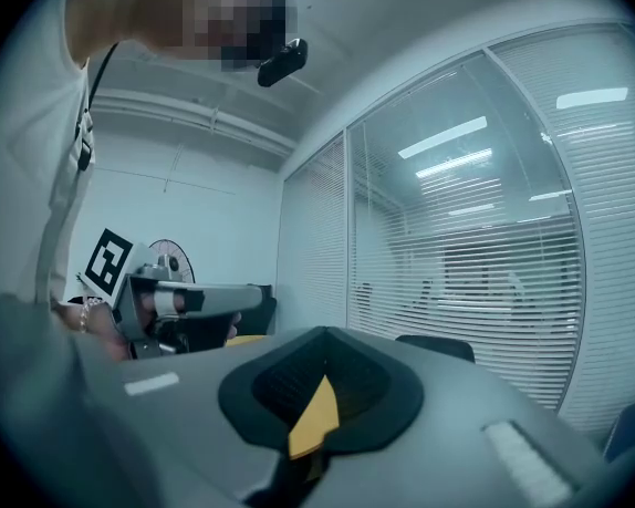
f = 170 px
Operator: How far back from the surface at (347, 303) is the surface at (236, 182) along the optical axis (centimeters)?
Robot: about 90.5 centimeters
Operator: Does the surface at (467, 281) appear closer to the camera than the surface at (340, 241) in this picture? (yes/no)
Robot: yes
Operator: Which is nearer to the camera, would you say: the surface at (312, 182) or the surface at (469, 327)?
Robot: the surface at (469, 327)
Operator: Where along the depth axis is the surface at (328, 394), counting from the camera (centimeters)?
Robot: about 59.8 centimeters
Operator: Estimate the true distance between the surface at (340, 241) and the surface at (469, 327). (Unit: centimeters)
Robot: about 80.6 centimeters
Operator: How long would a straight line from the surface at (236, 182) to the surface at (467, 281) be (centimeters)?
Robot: about 229.8 centimeters
